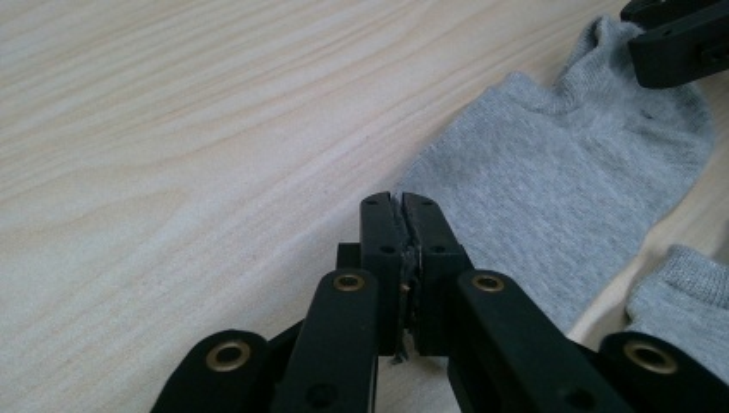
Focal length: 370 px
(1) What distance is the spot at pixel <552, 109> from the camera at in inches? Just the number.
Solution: 6
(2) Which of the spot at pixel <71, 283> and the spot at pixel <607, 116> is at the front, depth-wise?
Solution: spot at pixel <71, 283>
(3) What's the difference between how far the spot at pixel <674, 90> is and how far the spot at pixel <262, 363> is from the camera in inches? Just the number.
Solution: 4
